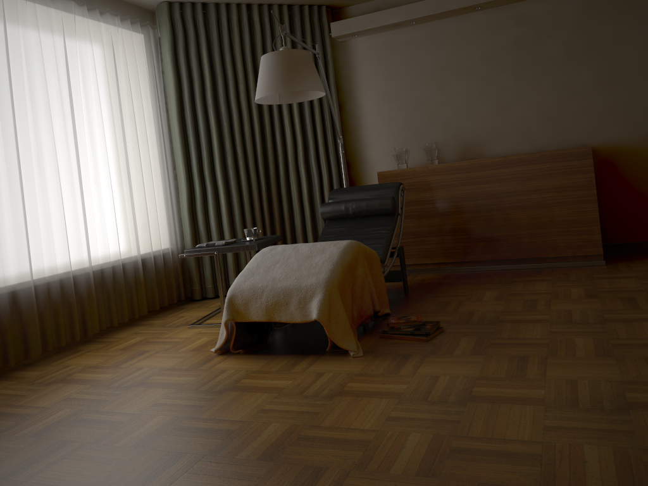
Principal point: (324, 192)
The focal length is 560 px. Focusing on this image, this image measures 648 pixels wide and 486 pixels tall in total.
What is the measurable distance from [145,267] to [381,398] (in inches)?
103

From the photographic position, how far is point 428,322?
3.01 m

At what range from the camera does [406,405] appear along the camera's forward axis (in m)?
2.06

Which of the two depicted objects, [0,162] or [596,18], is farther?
[596,18]

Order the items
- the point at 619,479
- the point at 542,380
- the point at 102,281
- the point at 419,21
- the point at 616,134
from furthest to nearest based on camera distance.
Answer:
the point at 419,21 → the point at 616,134 → the point at 102,281 → the point at 542,380 → the point at 619,479

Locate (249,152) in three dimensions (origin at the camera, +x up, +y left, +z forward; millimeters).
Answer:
(344, 646, 4816)

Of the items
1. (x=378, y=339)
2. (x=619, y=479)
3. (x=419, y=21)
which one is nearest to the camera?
(x=619, y=479)

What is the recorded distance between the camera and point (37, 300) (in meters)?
3.37

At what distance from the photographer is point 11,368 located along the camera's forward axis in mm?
3229

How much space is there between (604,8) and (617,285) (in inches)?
89.8

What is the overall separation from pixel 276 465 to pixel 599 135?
387 centimetres

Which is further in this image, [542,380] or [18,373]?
[18,373]

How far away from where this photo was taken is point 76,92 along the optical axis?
377 centimetres

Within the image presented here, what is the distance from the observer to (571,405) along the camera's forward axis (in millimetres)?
1906

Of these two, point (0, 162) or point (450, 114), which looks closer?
point (0, 162)

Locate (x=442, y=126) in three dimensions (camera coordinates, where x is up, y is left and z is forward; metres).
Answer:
(0.59, -1.05, 4.99)

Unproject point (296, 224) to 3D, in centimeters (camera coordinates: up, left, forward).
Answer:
(-28, 25, 502)

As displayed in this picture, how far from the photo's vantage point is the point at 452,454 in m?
1.68

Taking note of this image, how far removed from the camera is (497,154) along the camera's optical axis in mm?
4821

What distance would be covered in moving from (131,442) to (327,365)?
0.94 m

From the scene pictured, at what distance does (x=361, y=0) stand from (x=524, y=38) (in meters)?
1.48

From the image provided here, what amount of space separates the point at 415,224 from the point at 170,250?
201 centimetres

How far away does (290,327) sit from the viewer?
3.42 m
